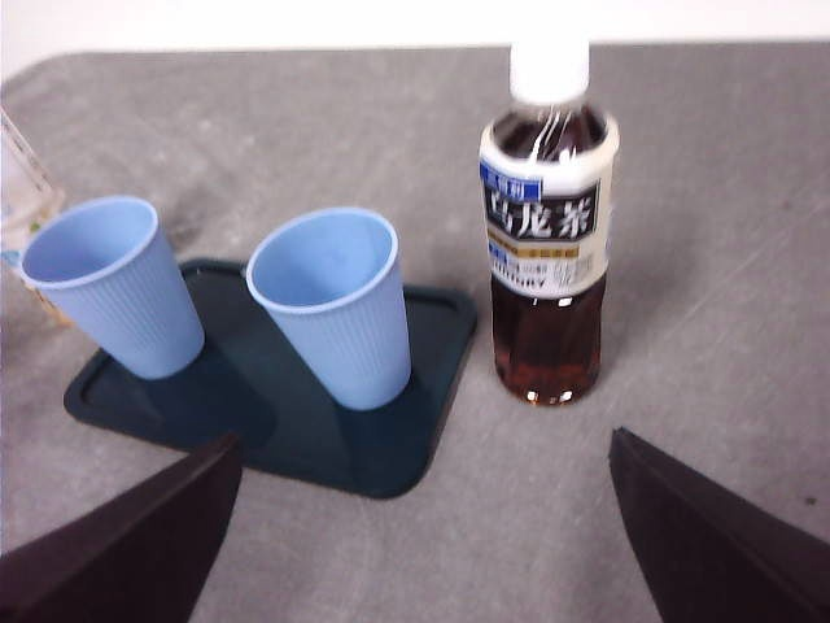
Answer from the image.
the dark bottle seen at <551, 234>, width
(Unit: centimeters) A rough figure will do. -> Approximately 6 cm
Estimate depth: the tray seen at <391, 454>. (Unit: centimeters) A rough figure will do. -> Approximately 35 cm
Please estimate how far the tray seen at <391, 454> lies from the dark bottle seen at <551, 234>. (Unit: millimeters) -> Approximately 167 mm
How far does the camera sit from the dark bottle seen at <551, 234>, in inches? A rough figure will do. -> Approximately 10 in
